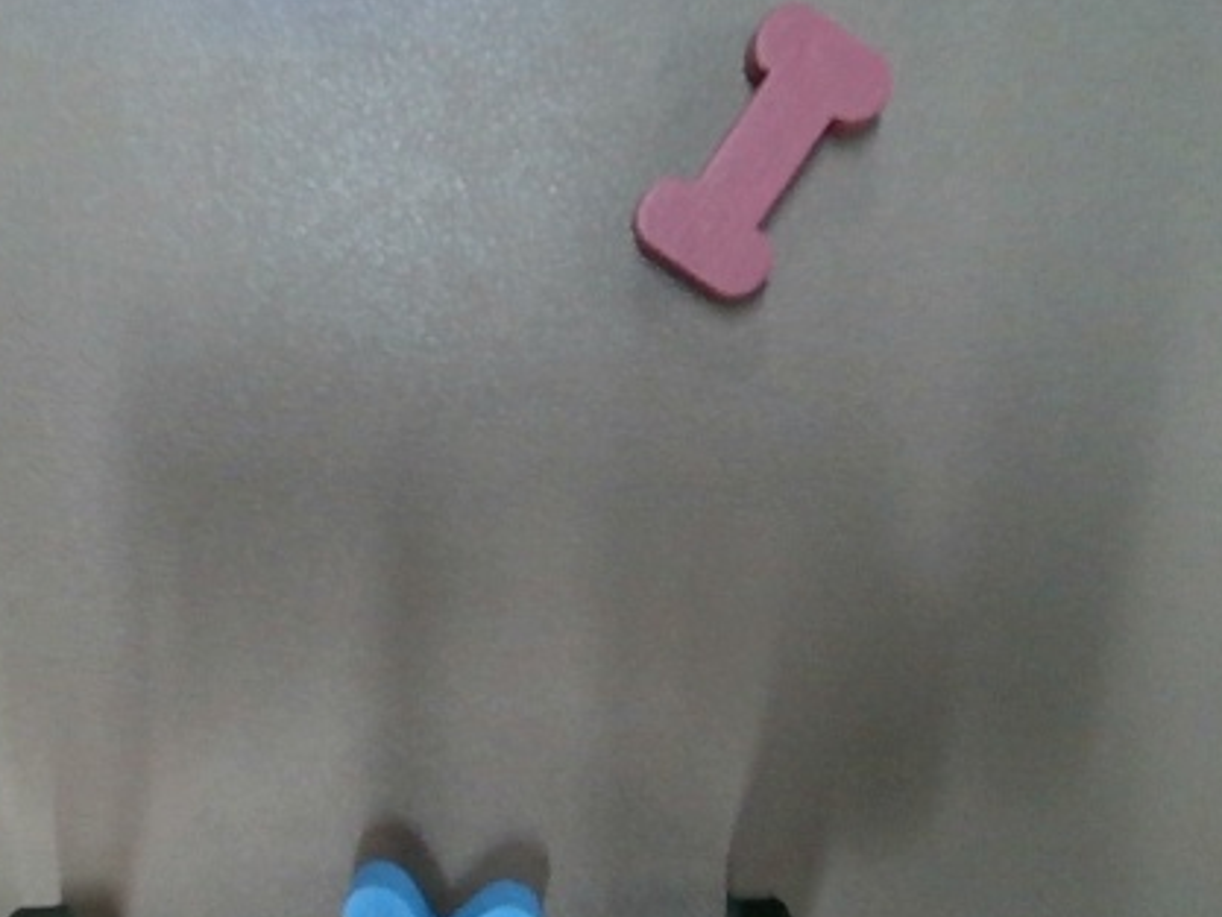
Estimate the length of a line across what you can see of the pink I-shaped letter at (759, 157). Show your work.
True size: about 3.3 cm
Opposite edges: (680, 277), (845, 31)
Size in pixels = sqrt((845 - 680)^2 + (277 - 31)^2) = 296 px
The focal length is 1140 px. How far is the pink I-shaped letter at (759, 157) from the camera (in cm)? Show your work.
Distance from the camera = focal length * true size / size in pixels = 1140 * 3.3 / 296 = 12.7 cm
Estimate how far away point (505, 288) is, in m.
0.14
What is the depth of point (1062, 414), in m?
0.14
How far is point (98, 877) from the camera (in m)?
0.15
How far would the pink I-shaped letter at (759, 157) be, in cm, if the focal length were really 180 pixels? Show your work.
Distance from the camera = focal length * true size / size in pixels = 180 * 3.3 / 296 = 2.0 cm
